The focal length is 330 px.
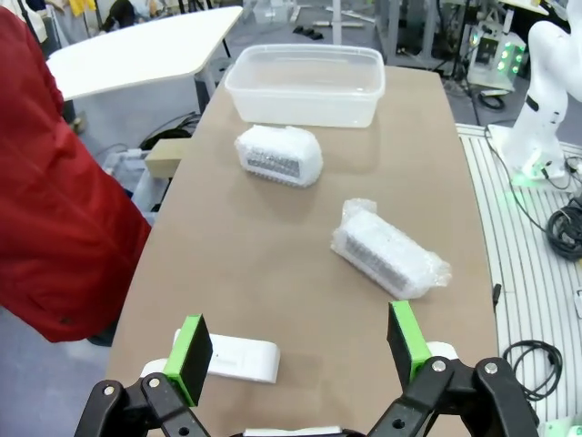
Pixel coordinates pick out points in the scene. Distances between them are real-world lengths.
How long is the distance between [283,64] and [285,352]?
2.157 ft

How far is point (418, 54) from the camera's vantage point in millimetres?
2320

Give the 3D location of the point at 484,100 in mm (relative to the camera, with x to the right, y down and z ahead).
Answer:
(1458, -942, 2118)

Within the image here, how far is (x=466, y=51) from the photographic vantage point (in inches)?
81.97

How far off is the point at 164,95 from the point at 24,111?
2259 millimetres

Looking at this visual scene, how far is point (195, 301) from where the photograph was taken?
493 millimetres

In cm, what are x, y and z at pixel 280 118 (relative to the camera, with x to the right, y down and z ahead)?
(-2.8, -22.5, 68.5)

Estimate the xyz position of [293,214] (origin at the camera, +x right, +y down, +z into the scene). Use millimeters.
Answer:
(0, -16, 572)

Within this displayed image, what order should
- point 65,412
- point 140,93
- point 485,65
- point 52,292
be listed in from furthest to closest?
point 140,93 > point 485,65 > point 65,412 > point 52,292

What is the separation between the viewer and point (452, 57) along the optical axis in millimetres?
2248

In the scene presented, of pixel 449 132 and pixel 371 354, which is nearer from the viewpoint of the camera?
pixel 371 354

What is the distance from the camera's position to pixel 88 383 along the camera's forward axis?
1.28 meters

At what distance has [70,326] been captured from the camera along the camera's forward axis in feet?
1.85

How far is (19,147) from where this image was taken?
0.38 m

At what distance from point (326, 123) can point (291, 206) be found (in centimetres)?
22.1

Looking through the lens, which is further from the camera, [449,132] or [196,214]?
[449,132]

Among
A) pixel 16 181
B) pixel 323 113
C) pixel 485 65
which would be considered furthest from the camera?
pixel 485 65

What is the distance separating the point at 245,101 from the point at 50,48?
2.18 m

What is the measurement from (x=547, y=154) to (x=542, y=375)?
1.808 feet

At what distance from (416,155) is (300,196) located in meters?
0.26

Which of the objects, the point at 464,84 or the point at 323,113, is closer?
the point at 323,113

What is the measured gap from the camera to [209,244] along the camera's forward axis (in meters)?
0.55

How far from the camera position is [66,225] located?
0.49m
